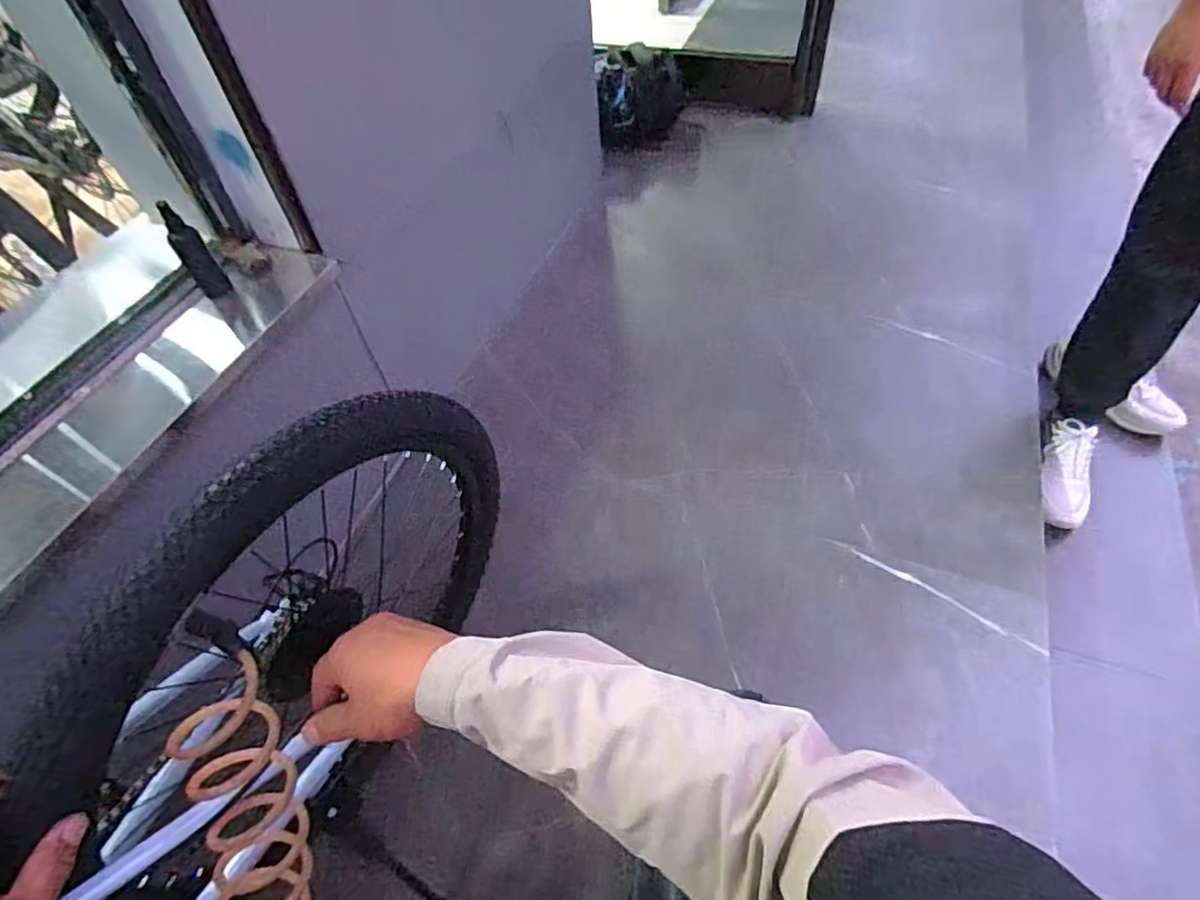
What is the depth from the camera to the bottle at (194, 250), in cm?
85.2
